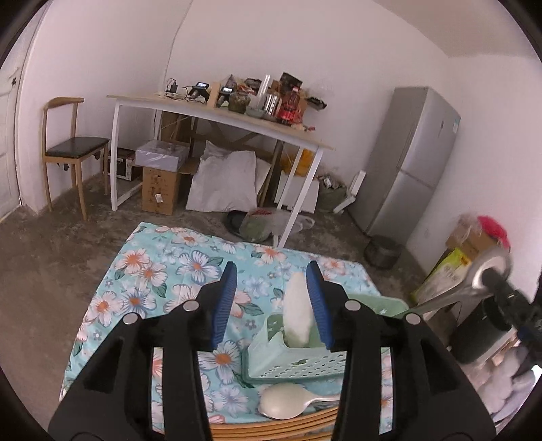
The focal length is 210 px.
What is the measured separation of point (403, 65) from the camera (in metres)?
1.59

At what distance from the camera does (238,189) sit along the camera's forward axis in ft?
4.87

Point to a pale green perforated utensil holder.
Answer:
[291, 363]

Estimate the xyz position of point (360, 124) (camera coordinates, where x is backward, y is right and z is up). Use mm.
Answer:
(-1981, 971, 1000)

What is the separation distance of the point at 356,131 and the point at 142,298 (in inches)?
92.07

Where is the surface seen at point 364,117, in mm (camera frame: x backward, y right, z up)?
(-1945, 1013, 1075)

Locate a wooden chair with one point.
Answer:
(71,149)

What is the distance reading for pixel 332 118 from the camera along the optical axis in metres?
1.95

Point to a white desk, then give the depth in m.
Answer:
[217, 115], 0.828 m

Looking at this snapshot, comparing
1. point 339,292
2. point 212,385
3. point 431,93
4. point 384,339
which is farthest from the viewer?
point 431,93

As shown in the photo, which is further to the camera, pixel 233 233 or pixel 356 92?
pixel 356 92

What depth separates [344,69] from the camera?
1702 mm

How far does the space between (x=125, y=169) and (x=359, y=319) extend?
6.021 ft

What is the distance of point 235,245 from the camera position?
0.41 meters

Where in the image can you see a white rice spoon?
(288, 404)

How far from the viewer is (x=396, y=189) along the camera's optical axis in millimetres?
1689

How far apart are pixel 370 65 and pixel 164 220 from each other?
2470 mm

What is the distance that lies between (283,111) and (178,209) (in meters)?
0.97

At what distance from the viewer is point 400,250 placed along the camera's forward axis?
147.4 cm

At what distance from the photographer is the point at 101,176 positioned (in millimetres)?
1311

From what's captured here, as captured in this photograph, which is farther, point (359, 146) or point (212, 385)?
point (359, 146)

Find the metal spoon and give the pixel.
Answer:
(481, 271)

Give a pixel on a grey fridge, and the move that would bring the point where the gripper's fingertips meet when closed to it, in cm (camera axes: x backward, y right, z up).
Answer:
(413, 159), offset (-142.0, 130.5, 55.2)
